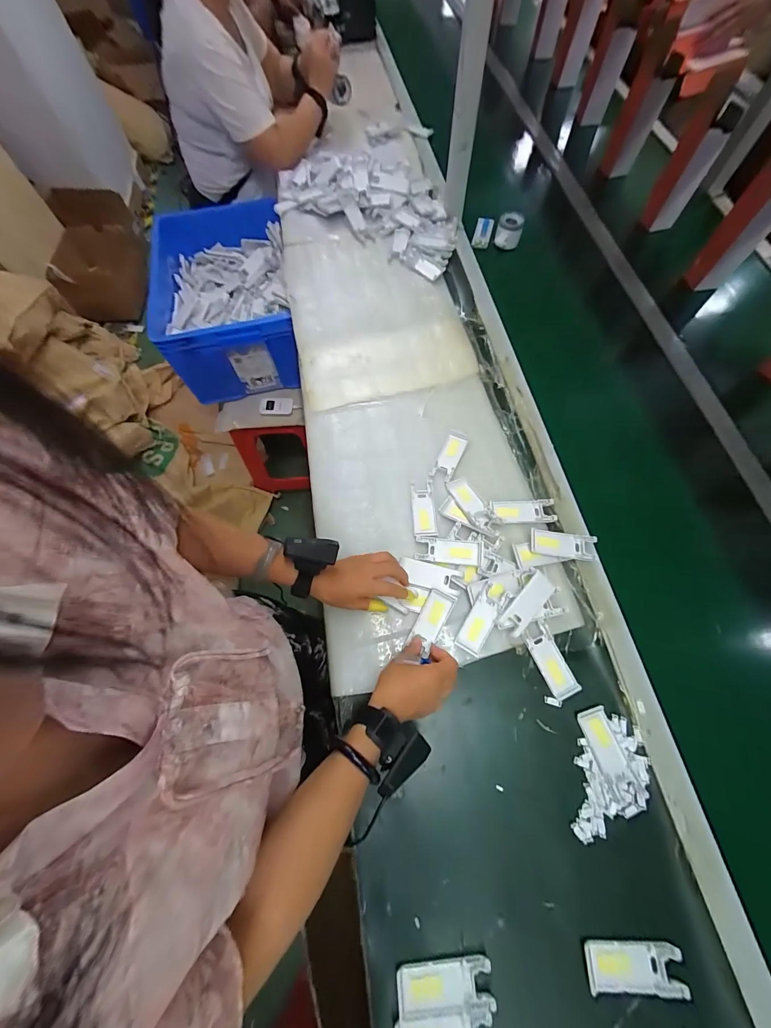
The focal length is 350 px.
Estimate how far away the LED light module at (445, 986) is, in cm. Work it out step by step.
Edges: (397, 999), (495, 1000)
Actual size ≈ 10.9 cm
Apparent size = √((495 − 397)² + (1000 − 999)²) = 98 px
Distance = focal length × actual size / apparent size = 350 × 10.9 / 98 = 38.9 cm
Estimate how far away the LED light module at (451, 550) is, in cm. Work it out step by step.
Edges: (427, 550), (482, 554)
Actual size ≈ 8.9 cm
Apparent size = √((482 − 427)² + (554 − 550)²) = 55 px
Distance = focal length × actual size / apparent size = 350 × 8.9 / 55 = 56.6 cm
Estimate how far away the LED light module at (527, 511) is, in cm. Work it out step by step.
Edges: (491, 514), (553, 512)
Actual size ≈ 10.3 cm
Apparent size = √((553 − 491)² + (514 − 512)²) = 62 px
Distance = focal length × actual size / apparent size = 350 × 10.3 / 62 = 58.1 cm
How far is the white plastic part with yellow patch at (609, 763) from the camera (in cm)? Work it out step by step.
Edges: (592, 708), (644, 805)
Actual size ≈ 14.7 cm
Apparent size = √((644 − 592)² + (805 − 708)²) = 110 px
Distance = focal length × actual size / apparent size = 350 × 14.7 / 110 = 46.8 cm
